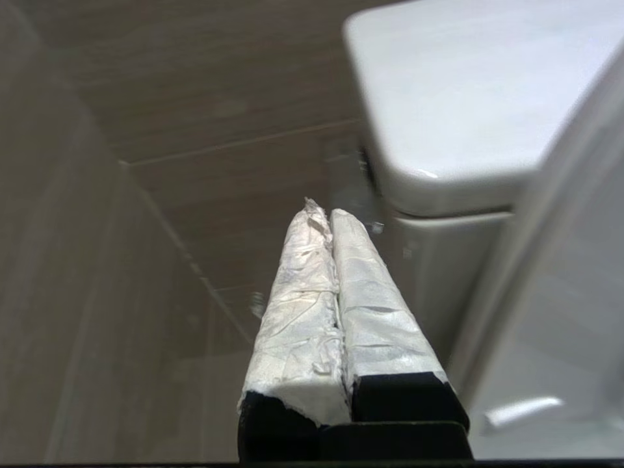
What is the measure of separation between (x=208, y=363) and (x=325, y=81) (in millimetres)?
466

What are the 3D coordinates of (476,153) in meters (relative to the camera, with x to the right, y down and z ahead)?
(0.082, -0.040, 0.212)

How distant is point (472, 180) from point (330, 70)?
0.363m

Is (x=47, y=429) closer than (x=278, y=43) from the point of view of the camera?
Yes

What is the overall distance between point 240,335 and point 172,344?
32.6 centimetres

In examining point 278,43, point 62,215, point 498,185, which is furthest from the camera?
point 278,43

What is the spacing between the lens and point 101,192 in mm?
445

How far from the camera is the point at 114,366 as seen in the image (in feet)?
1.334

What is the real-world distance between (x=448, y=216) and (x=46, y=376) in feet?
1.034

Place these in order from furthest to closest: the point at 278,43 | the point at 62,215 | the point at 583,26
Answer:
the point at 278,43 → the point at 62,215 → the point at 583,26

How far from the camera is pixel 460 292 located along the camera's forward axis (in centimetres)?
25.3

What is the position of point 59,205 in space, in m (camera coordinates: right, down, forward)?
(-0.230, -0.026, 0.367)

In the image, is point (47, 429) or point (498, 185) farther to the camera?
point (47, 429)

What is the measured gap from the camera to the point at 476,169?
8.11 inches

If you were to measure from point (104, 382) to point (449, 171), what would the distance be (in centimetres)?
36.2

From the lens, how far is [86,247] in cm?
39.6

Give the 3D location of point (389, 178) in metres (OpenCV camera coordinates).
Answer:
(0.040, -0.028, 0.218)

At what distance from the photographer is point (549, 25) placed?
275 mm

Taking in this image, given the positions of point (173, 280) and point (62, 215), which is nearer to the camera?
point (62, 215)

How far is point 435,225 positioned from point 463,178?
0.026 meters

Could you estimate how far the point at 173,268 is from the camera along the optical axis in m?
0.604

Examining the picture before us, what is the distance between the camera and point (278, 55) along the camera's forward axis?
496mm

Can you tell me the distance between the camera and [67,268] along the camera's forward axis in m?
0.363
